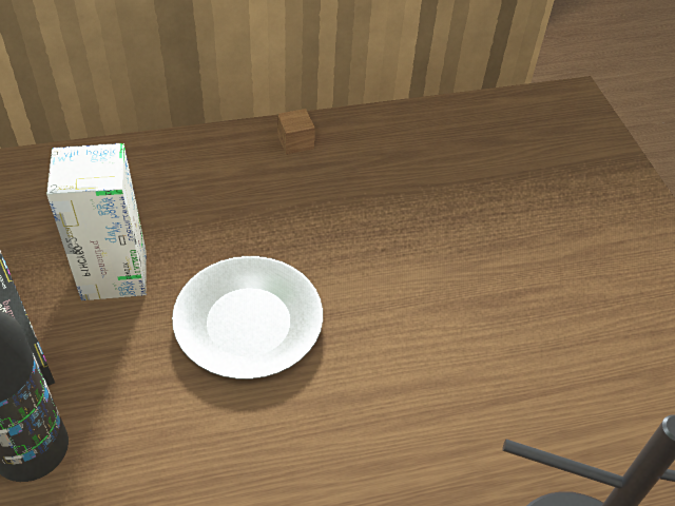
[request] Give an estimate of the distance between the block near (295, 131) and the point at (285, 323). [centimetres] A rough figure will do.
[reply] approximately 29 cm
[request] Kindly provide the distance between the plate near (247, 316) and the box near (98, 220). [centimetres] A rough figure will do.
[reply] approximately 20 cm
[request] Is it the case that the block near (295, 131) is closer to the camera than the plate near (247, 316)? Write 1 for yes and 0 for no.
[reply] 0
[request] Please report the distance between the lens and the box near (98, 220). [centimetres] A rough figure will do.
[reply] approximately 86 cm
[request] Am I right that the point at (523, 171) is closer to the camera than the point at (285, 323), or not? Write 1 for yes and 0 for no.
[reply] 0
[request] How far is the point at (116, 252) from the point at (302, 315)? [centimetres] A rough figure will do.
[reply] approximately 22 cm
